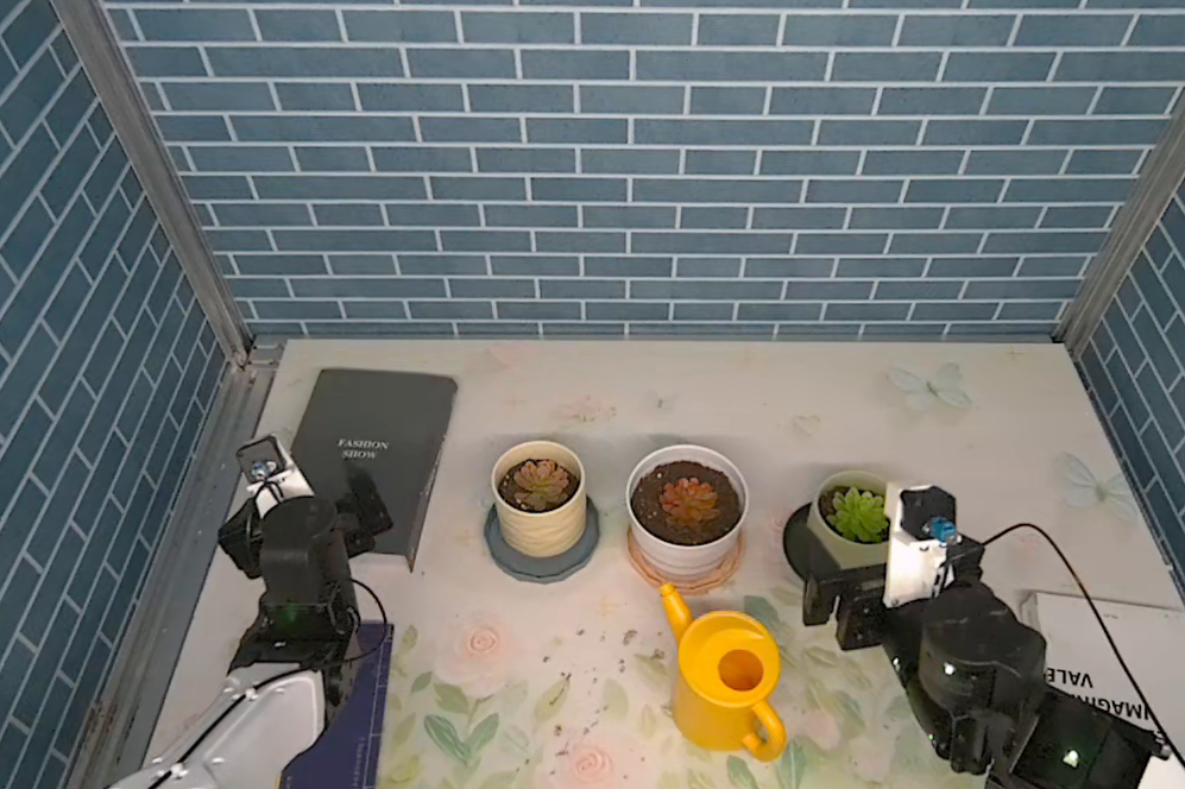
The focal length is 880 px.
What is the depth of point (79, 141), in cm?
91.5
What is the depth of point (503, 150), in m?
1.046
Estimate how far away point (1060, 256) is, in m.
1.168
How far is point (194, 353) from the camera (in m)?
1.168
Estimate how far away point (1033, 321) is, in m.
1.266
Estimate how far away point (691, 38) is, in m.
0.937
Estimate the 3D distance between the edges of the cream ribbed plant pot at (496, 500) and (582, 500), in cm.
9.8
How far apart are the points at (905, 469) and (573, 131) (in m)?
0.581
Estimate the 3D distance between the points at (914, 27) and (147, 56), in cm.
82.3
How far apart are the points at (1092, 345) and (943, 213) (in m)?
0.328
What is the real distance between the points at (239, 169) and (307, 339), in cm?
27.7
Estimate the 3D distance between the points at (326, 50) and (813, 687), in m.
0.856
